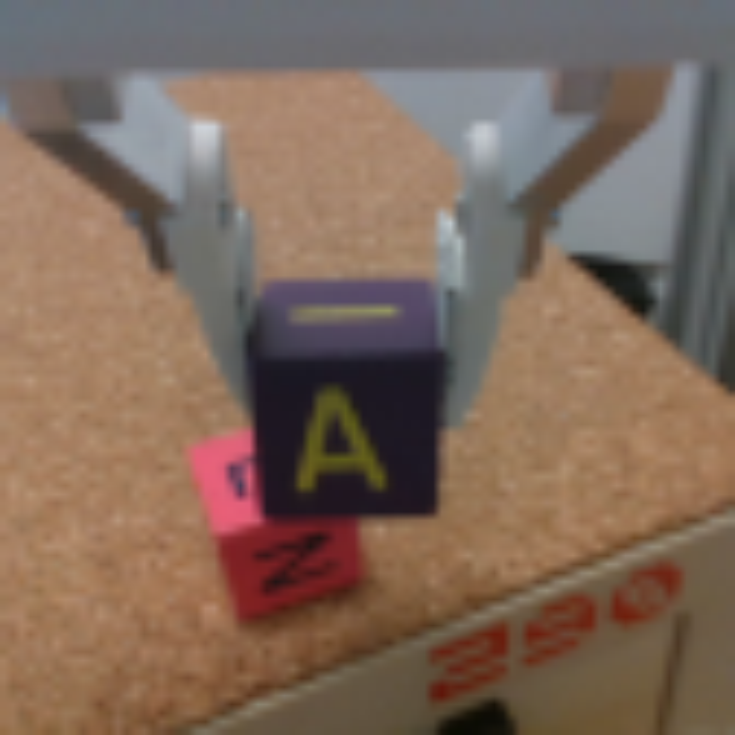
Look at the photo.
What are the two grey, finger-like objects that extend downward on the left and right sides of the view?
They are the fingers of a robotic gripper.
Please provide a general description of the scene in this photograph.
A robotic gripper holds a dark purple block marked with a yellow letter above a speckled brown, cork-like surface. A pinkish-red block with dark markings rests on the surface, partly hidden behind the held block. Red markings appear on the pale side below the edge of the surface.
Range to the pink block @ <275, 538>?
It's roughly 22.3 cm from the lens.
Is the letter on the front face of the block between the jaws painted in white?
No, it is yellow.
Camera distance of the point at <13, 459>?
Close to 29.1 cm.
